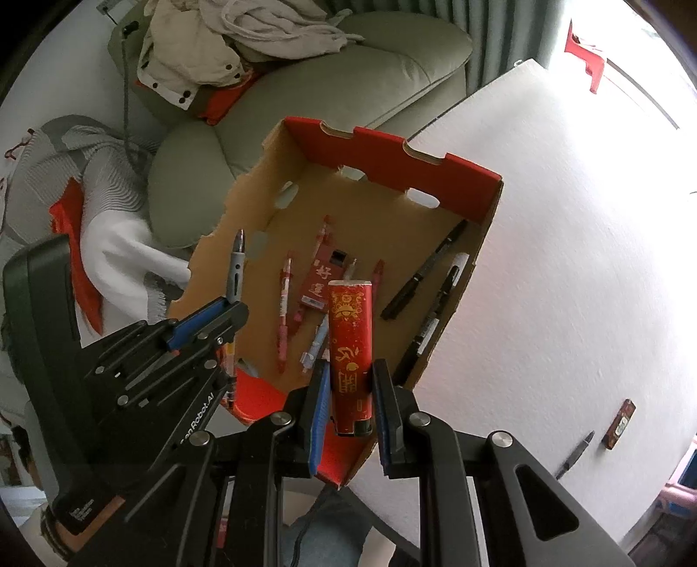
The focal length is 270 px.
Input: Hey, which is nearer the camera, the red lighter or the white table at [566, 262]?
Output: red lighter
Input: Can you estimate how wide the red lighter actually is? Answer in centimetres.
Output: 1.8
Input: Kindly provide the distance between the red lighter at [351, 336] and the white table. Answer in centimetres.
Output: 27.8
